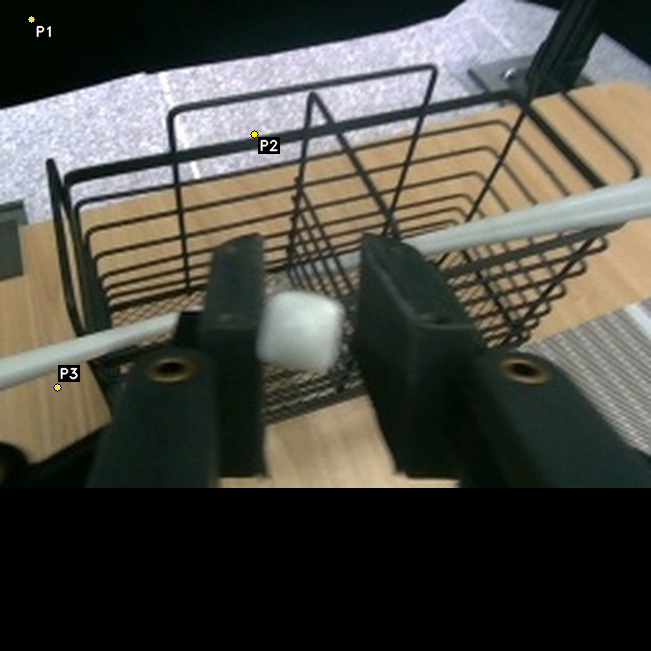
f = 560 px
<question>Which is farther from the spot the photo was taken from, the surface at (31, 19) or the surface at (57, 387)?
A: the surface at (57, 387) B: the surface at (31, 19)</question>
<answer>B: the surface at (31, 19)</answer>
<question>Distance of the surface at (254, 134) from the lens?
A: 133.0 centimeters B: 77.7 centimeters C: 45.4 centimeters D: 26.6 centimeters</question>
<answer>A: 133.0 centimeters</answer>
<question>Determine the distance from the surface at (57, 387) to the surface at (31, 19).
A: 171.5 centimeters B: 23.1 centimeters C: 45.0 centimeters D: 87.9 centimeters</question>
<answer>D: 87.9 centimeters</answer>
